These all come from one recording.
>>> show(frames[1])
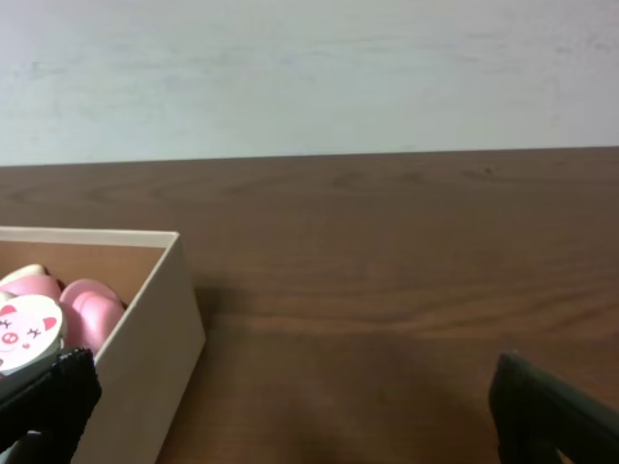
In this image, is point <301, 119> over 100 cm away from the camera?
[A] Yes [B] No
[B] No
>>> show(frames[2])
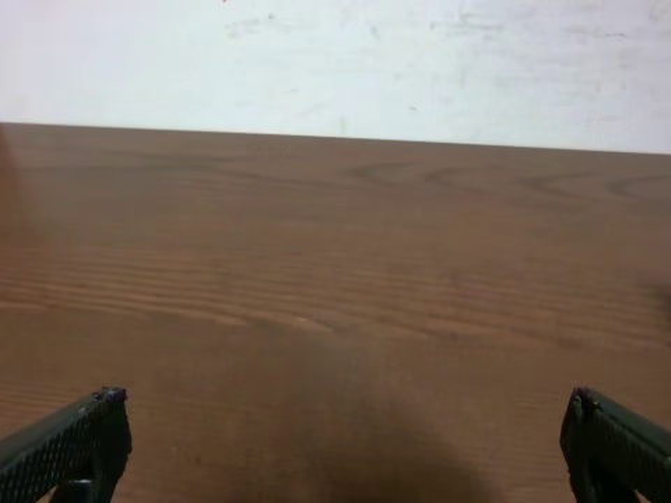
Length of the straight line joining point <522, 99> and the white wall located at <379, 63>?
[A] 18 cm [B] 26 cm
[A] 18 cm
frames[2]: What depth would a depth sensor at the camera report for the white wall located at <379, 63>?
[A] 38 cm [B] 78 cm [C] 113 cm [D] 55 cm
[D] 55 cm
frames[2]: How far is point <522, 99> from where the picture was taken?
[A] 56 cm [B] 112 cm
[A] 56 cm
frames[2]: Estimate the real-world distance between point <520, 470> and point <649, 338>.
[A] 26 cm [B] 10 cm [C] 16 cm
[C] 16 cm
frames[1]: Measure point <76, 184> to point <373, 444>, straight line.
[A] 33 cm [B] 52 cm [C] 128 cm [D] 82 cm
[B] 52 cm
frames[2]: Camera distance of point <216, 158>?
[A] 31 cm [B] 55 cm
[B] 55 cm
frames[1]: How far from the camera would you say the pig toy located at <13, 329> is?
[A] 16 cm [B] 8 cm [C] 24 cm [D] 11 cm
[C] 24 cm
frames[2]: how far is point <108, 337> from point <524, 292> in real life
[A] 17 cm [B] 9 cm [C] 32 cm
[C] 32 cm
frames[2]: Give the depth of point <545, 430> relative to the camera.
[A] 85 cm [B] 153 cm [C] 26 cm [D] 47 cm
[C] 26 cm
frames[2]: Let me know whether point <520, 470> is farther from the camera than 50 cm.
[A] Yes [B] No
[B] No
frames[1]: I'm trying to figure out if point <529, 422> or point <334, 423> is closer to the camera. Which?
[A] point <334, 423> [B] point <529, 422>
[B] point <529, 422>
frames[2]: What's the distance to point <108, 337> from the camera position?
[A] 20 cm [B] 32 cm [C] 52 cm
[B] 32 cm
